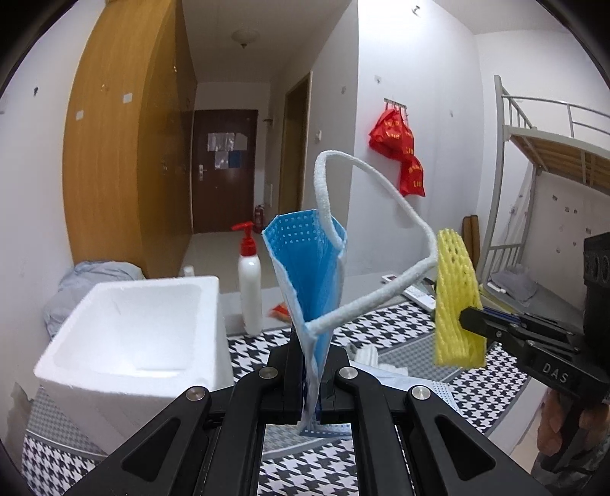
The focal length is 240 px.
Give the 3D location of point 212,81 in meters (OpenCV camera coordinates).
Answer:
(-1.503, -2.932, 2.646)

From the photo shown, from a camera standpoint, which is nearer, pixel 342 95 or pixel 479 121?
pixel 342 95

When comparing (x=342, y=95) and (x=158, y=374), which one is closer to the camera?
(x=158, y=374)

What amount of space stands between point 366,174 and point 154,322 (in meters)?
1.410

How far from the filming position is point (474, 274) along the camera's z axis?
162mm

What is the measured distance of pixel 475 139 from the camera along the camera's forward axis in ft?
5.258

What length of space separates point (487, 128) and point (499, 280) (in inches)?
65.39

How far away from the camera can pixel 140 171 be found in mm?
1039

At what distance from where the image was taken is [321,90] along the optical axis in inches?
60.49

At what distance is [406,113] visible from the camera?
1288 millimetres

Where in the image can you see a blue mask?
(309,274)

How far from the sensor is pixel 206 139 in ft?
10.057

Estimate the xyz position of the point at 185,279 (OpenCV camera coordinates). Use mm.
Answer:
(-147, 16, 257)

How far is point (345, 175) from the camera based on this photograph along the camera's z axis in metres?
1.415

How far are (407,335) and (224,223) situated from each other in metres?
3.725

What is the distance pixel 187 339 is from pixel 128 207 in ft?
4.022

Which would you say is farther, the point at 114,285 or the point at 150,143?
the point at 150,143

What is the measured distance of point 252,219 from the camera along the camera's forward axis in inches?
150.61
